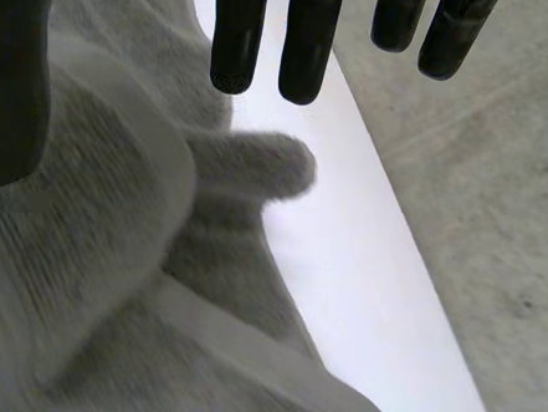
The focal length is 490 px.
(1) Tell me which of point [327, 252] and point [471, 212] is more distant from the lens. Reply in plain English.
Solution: For point [327, 252] versus point [471, 212], the deeper object is point [471, 212].
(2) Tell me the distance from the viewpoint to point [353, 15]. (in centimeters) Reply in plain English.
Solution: The camera is separated from point [353, 15] by 65.4 centimetres.
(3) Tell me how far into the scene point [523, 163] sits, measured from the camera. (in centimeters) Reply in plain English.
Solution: Point [523, 163] has a depth from the camera of 50.8 centimetres.
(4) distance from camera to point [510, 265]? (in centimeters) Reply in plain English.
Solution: The distance between the lens and point [510, 265] is 50.2 centimetres.
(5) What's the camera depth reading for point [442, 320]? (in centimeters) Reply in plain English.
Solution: The depth of point [442, 320] is 51.5 centimetres.
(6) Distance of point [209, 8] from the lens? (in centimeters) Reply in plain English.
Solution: Looking through the camera, point [209, 8] is about 40.8 centimetres away.
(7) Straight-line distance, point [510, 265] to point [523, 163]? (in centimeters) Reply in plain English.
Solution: Measured point to point, point [510, 265] and point [523, 163] are 10.4 centimetres apart.
